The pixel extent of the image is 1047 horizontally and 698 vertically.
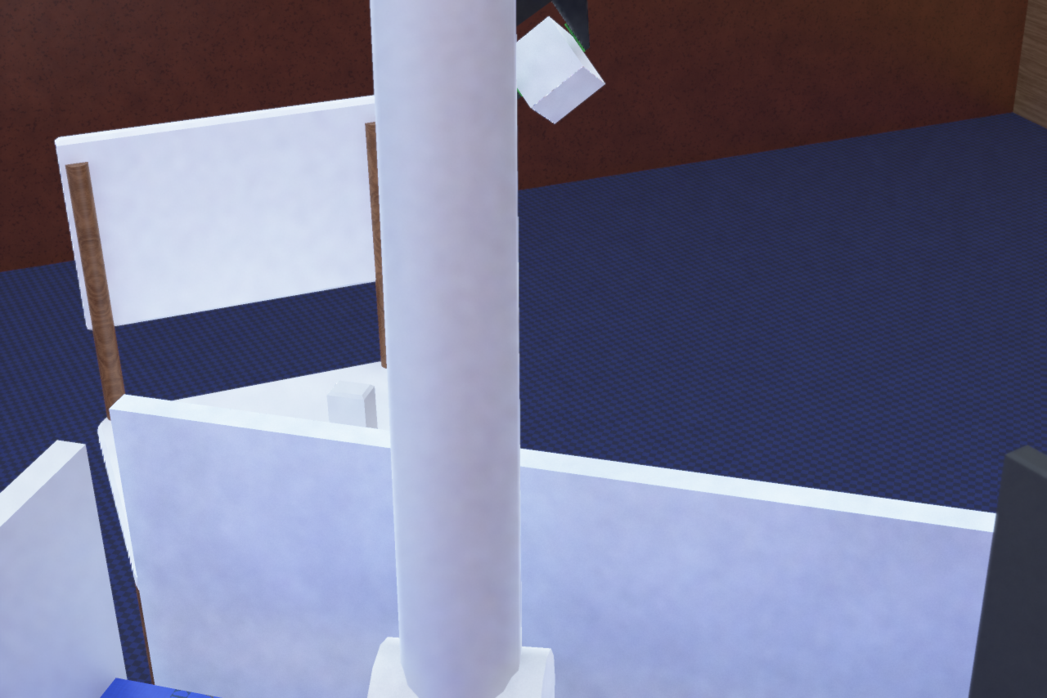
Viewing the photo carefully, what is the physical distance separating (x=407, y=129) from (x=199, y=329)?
2707mm

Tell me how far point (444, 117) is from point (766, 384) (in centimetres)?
243.7

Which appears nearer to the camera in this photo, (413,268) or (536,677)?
(413,268)

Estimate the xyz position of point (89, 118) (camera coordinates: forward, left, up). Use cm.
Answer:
(349.2, 99.0, 52.5)

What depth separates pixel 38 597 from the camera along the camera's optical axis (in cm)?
91.8

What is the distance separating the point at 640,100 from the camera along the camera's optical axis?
398.0 centimetres

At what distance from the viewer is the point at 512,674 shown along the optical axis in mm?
786

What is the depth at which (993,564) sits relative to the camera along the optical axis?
1.308 feet

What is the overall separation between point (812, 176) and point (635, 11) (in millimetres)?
642

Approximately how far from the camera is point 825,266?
3517mm

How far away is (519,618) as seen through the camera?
2.569 feet

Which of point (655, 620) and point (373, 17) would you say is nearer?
point (373, 17)

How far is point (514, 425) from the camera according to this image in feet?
2.41

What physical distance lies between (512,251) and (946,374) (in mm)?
2505

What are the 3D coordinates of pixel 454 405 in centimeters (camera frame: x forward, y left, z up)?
(70.9, 3.2, -2.6)

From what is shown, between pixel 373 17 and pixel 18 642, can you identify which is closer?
pixel 373 17

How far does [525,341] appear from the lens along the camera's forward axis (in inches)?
126.59

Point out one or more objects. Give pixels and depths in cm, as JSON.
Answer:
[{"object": "block", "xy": [554, 71], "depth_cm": 105.9}]
